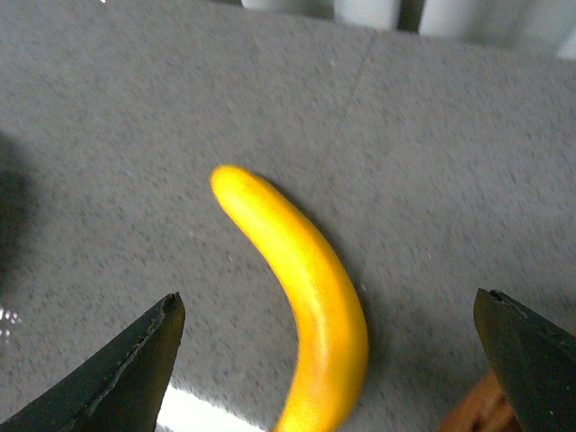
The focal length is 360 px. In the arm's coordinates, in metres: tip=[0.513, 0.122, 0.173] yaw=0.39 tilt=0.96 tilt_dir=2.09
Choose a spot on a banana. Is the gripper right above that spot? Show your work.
Banana: at (310, 274)
Where the gripper would land: (334, 340)
Offset right in the picture ≈ -0.012 m
Offset up in the picture ≈ 0.037 m
Picture right, in the arm's axes = (cos(yaw), sin(yaw)) = (cos(0.39), sin(0.39)) = (0.925, 0.380)
Picture up, in the arm's axes = (-sin(yaw), cos(yaw)) = (-0.380, 0.925)
Move = offset right × picture right + offset up × picture up = -0.012 × (0.925, 0.380) + 0.037 × (-0.380, 0.925) = (-0.025, 0.030) m
Goal = tip + move = (0.513, 0.122) + (-0.025, 0.030) = (0.488, 0.152) m
Distance to move = √((-0.025)² + 0.030²) = 0.039 m
Lined up (within 0.02 m)? 0.039 ≥ 0.02, so no
